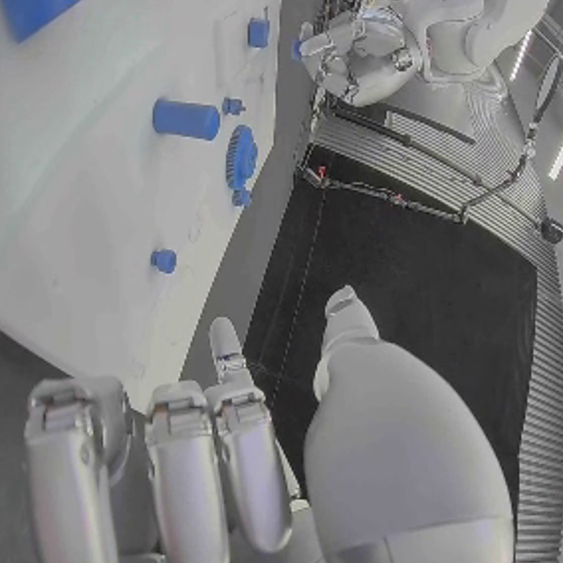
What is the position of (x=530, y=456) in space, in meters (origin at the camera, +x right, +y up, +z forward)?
(1.162, -0.597, 0.771)

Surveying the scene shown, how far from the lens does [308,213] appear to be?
1.10 m

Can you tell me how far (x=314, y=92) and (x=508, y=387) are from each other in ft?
3.91

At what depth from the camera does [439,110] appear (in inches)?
24.45

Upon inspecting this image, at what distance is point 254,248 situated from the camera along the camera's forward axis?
0.52 meters

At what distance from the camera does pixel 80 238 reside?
10.9 centimetres

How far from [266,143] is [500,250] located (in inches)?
49.47

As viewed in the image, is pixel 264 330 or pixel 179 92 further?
pixel 264 330

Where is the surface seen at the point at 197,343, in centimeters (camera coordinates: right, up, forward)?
(-10.6, -6.0, 32.3)

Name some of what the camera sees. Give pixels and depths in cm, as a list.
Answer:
- gear (242,155): 30.0 cm

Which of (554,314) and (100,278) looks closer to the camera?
(100,278)

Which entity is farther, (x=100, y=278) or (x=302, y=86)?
(x=302, y=86)

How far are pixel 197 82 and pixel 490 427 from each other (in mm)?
1242

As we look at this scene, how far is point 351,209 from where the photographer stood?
1.10 metres

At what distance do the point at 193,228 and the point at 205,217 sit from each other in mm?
26

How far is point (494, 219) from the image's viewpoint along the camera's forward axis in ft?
3.63

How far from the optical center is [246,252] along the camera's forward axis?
0.47 meters

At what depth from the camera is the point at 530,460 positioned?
76.5 centimetres
